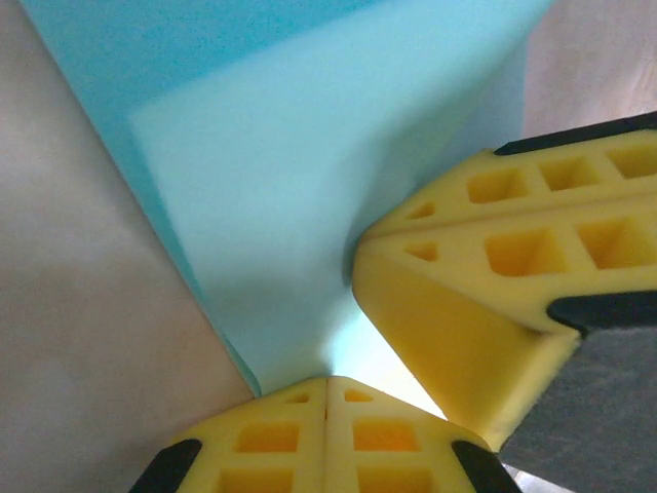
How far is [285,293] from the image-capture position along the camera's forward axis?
0.247 ft

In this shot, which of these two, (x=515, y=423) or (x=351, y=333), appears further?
(x=351, y=333)

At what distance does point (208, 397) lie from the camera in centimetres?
7.2

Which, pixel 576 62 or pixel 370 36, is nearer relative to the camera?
pixel 370 36

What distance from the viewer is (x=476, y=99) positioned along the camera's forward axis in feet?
0.307

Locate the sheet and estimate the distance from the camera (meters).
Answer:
[257, 185], 0.063 meters

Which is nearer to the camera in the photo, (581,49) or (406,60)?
(406,60)

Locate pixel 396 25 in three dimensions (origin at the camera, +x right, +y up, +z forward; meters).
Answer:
(0.013, 0.039, 0.070)

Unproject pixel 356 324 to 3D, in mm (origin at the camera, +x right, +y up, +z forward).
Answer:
(8, -17, 94)

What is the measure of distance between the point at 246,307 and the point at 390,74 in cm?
4.9

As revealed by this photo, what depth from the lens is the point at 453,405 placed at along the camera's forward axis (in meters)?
0.069

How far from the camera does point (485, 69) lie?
9.2 centimetres

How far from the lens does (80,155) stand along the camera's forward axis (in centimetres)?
4.6

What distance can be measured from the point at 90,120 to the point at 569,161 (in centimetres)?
7.9

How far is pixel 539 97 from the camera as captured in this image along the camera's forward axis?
0.371ft

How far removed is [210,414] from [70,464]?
0.074 ft

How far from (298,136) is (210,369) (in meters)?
0.042

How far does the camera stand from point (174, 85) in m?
0.050
